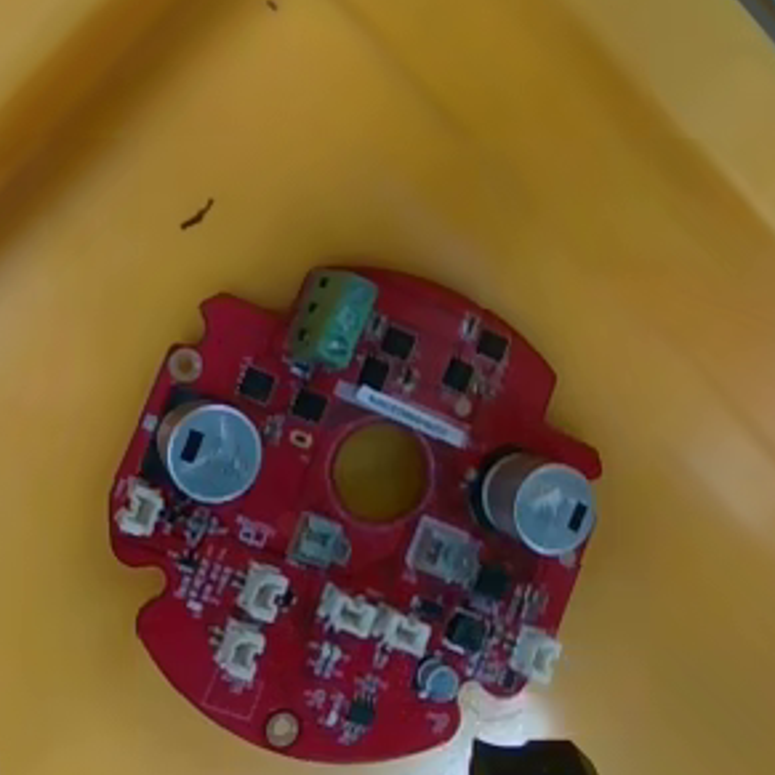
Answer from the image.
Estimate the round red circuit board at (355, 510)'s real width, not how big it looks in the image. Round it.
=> 9 cm
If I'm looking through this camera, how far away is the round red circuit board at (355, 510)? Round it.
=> I'd say 20 cm.
